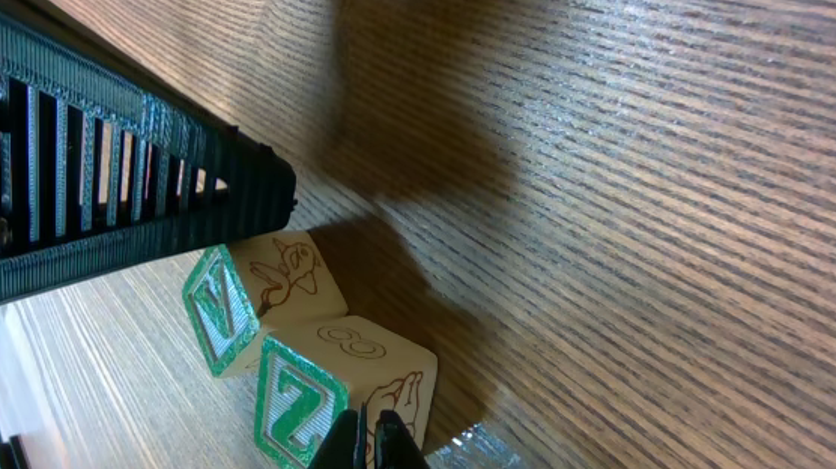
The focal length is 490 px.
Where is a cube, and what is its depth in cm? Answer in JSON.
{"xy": [259, 286], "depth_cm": 12.2}
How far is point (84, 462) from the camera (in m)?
0.305
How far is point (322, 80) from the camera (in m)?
0.139
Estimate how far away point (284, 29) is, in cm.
14.8
